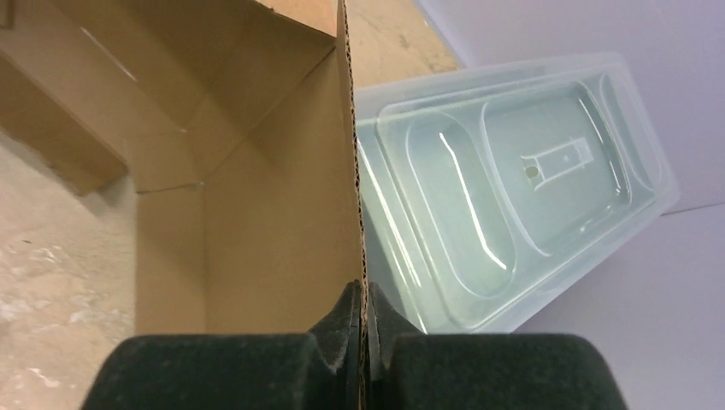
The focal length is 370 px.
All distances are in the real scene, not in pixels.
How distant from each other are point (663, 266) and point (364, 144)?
1.677 feet

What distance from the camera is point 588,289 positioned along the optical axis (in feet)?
1.873

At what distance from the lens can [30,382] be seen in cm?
28.6

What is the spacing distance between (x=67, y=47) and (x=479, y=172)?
1.242 feet

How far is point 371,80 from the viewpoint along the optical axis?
0.515 m

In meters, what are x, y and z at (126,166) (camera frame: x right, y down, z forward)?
(-0.227, -0.041, 0.343)

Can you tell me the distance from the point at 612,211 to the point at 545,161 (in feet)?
0.303

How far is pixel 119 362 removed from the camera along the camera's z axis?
0.033 meters

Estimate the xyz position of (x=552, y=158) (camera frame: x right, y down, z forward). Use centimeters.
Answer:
(15.5, -4.4, 31.2)

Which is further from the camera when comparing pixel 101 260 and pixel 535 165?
pixel 101 260

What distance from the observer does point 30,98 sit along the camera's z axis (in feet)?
1.026

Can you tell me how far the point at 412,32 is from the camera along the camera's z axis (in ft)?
1.889

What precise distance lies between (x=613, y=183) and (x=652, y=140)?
115 mm

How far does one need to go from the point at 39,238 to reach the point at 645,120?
0.610 metres

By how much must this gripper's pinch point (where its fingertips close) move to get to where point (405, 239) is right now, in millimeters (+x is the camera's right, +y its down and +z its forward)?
(23, -8, 74)

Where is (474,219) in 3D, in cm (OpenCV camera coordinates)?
(7.0, 0.7, 24.7)

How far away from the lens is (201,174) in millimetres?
369

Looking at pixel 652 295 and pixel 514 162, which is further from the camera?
pixel 652 295

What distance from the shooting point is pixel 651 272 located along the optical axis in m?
0.512

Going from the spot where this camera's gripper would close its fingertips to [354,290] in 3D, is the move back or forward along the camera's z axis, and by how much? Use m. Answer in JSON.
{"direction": "back", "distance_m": 0.024}

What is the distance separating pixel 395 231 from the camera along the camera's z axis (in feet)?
0.728

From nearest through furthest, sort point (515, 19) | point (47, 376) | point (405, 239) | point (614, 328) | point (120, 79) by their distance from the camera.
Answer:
point (405, 239), point (47, 376), point (120, 79), point (614, 328), point (515, 19)

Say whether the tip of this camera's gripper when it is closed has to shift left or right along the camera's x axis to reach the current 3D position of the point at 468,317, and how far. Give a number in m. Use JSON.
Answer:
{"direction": "right", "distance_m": 0.063}

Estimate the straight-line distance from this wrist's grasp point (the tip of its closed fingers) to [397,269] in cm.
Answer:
7.7

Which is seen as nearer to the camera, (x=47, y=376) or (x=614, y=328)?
(x=47, y=376)

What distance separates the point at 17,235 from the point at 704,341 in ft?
2.182

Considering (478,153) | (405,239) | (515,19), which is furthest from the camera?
(515,19)
